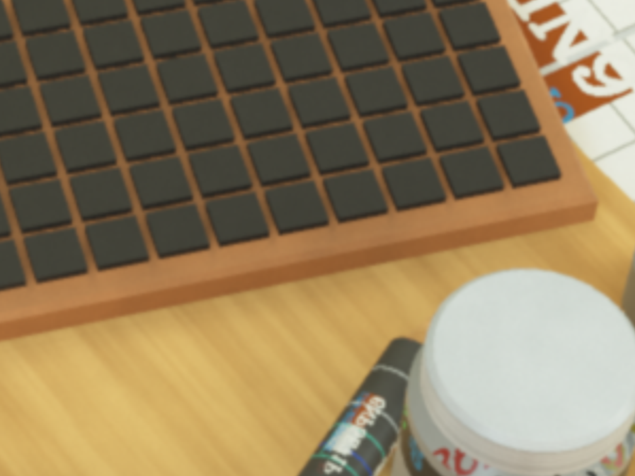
**Question:** Work out how far the jar @ column 506, row 470 is from the camera's viewpoint. Measure in mm. Answer in JSON.
**Answer:** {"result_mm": 753}

**Question:** Work out how far pixel column 185, row 213 is from the camera's viewpoint. Measure in mm. Answer in JSON.
**Answer:** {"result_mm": 926}

**Question:** Work out how far pixel column 325, row 443 is from the camera's viewpoint. Measure in mm. Answer in JSON.
**Answer:** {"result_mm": 882}

**Question:** Work out how far pixel column 602, row 402 is from the camera's viewpoint. Measure in mm. Answer in JSON.
**Answer:** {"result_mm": 753}

